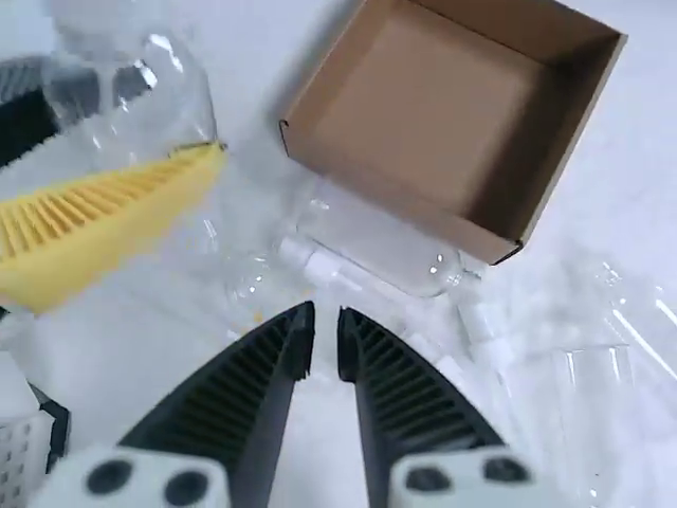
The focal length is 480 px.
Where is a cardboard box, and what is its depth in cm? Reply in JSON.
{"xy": [445, 110], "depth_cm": 33.7}
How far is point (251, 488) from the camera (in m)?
0.086
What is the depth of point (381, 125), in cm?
33.4
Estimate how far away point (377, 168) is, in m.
0.324
